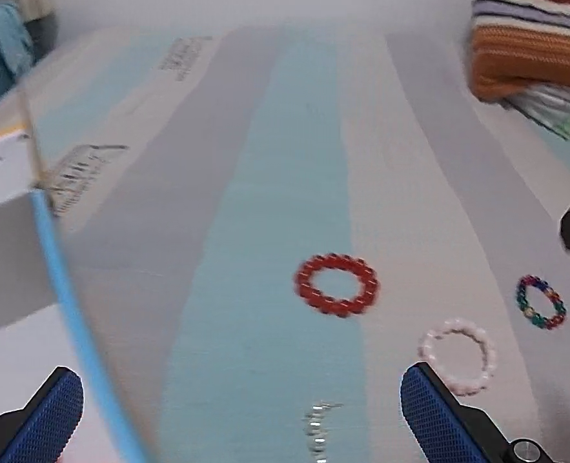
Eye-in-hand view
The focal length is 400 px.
sensor-to-pixel x=10, y=73 distance (cm): 91.4
sensor-to-pixel x=474, y=420 distance (cm): 7.9
sensor-to-pixel x=424, y=78 distance (cm): 85.1
sensor-to-pixel x=519, y=157 distance (cm): 60.9
sensor-to-pixel x=520, y=130 distance (cm): 70.9
